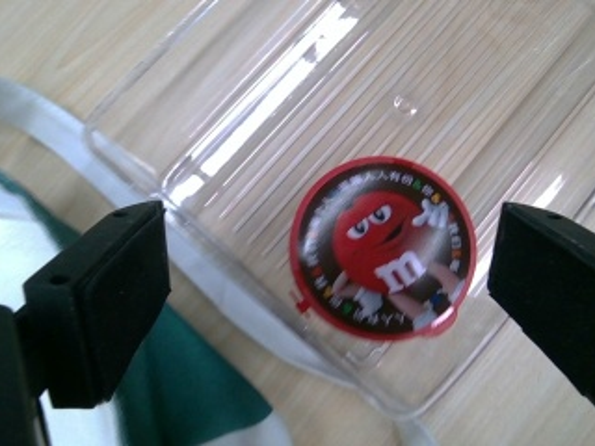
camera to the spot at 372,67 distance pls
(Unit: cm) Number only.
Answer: 23.6
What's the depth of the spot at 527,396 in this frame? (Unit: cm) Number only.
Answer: 20.6
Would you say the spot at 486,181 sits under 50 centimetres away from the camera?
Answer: yep
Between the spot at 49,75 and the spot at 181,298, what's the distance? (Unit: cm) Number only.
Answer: 15.4
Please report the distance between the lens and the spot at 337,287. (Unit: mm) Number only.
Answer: 132
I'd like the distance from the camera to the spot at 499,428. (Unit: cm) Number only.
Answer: 20.4
